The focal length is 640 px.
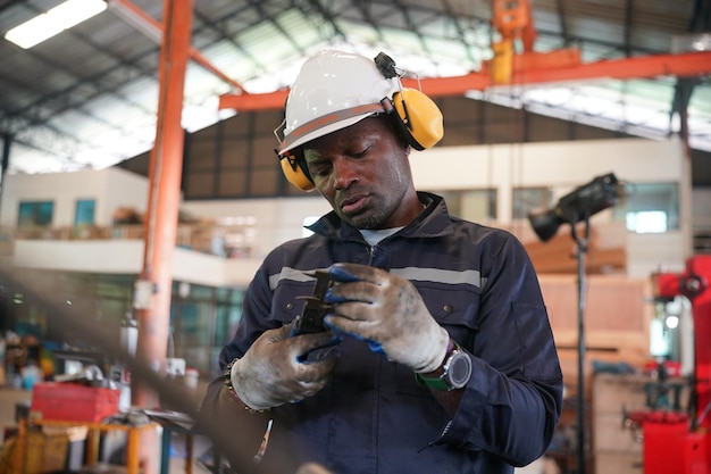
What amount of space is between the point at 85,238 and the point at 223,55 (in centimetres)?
624

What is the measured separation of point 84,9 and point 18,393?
5.46 meters

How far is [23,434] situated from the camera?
474 centimetres

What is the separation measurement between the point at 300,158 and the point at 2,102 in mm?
16032

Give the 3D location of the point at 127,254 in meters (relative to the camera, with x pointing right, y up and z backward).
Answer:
(-4.39, -0.33, -12.38)

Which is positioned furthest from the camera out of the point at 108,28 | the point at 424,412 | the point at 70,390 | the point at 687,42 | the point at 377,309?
the point at 108,28

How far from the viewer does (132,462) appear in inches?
172

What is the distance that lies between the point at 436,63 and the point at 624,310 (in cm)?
1177

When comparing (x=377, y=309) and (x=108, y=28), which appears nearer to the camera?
(x=377, y=309)

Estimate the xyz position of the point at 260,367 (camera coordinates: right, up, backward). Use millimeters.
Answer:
(-168, -231, -1136)

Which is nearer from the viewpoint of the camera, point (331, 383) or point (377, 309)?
point (377, 309)

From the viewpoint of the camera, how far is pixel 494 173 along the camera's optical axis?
13.3 meters

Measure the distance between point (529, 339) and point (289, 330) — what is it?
0.45m

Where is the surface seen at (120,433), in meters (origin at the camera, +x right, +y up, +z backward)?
(-2.05, -1.72, -5.61)

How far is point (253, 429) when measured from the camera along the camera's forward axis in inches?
48.6

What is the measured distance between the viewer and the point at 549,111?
16.9m

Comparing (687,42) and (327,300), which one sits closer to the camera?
(327,300)

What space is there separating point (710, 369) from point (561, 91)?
12949 mm

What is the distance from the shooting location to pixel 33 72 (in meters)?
13.8

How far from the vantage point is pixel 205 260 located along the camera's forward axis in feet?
49.1

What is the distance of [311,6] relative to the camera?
15938 mm

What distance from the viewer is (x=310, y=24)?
54.7 feet

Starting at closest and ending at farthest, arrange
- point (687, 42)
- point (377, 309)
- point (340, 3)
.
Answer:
point (377, 309) → point (687, 42) → point (340, 3)
